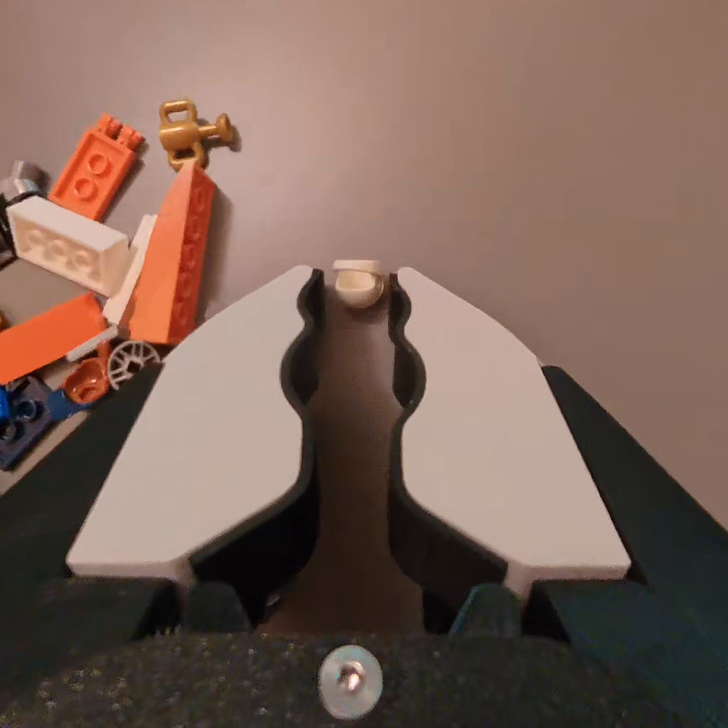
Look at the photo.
Query: distance camera point [659, 118]
Give it in inches.
Result: 5.6 inches
Query: Point [695, 184] and point [386, 681]: which of them is farther from the lens?
Result: Point [695, 184]
Query: How do point [407, 563] and point [366, 673] compare, which is closer to the camera?
Result: Point [366, 673]
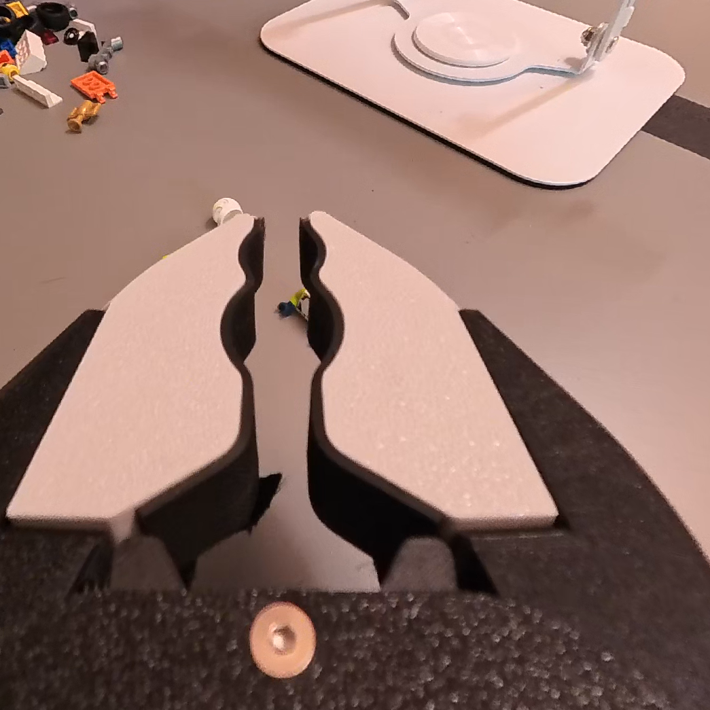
Query: distance camera point [665, 680]
Give it in inches.
Result: 2.4 inches
Query: Point [402, 287] and point [240, 708]: which of them is farther from the lens?
Result: Point [402, 287]
Query: How do point [289, 458] and point [380, 434] compare, which is closer to the camera?
Result: Point [380, 434]
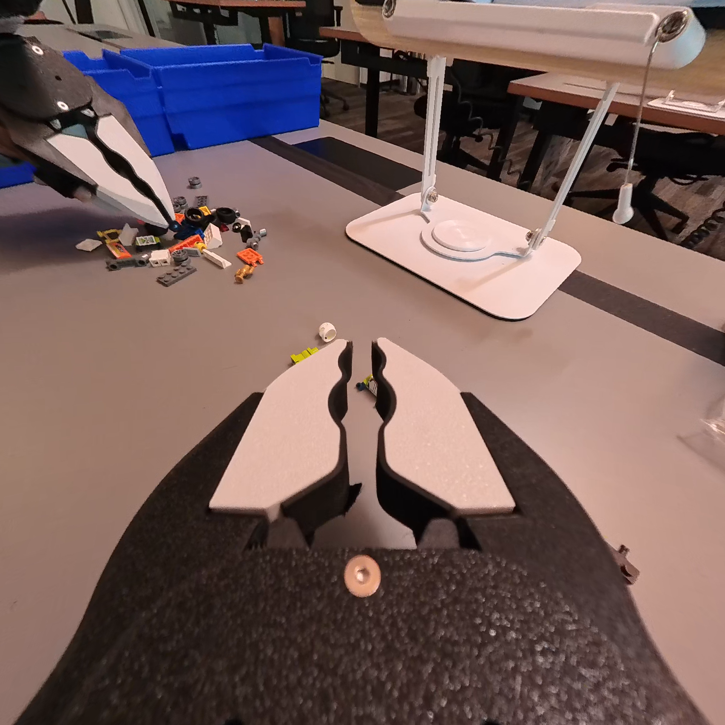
Query: distance camera point [220, 508]
Give it in inches.
Result: 2.5 inches
Query: Point [665, 6] and point [387, 58]: which of them is farther from the lens?
Result: Point [387, 58]
Query: How do point [503, 202] and point [562, 5] compare, which is closer to the camera?
Result: Point [562, 5]
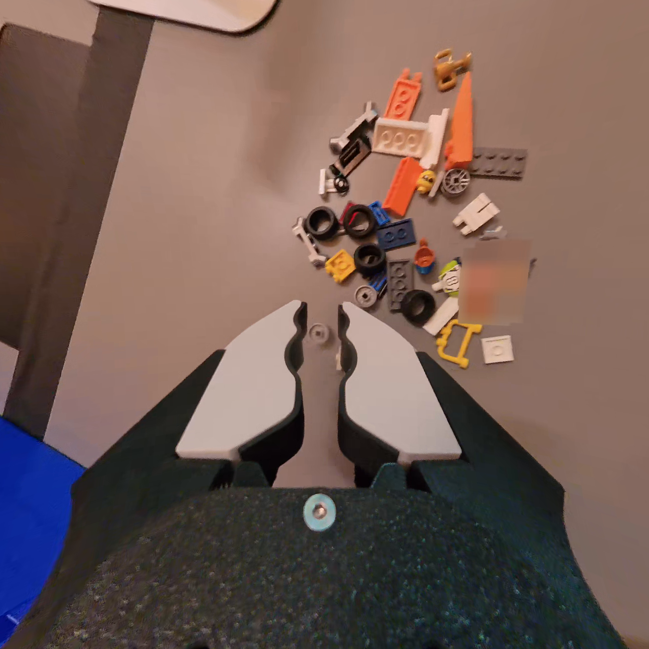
Query: distance camera point [457, 139]
Give it in inches.
Result: 6.2 inches
Query: Point [316, 190] and point [68, 481]: which of them is farther from the lens?
Result: Point [68, 481]
Query: How do point [472, 200] and point [465, 448] compare, which is closer to the camera?
Result: Point [465, 448]
